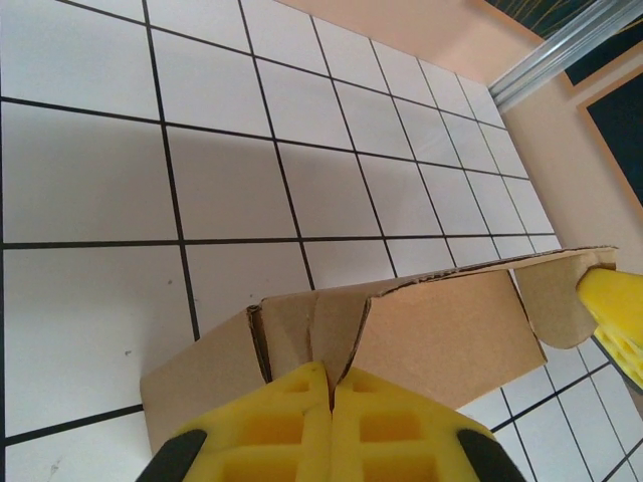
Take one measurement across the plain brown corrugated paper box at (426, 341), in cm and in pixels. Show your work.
Actual span: about 23.3 cm
Endpoints: (140, 388), (589, 315)
Span in the image = sqrt((589 - 140)^2 + (388 - 315)^2) = 455 px
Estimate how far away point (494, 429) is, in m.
0.375
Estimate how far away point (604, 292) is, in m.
0.171
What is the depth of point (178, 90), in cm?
32.6
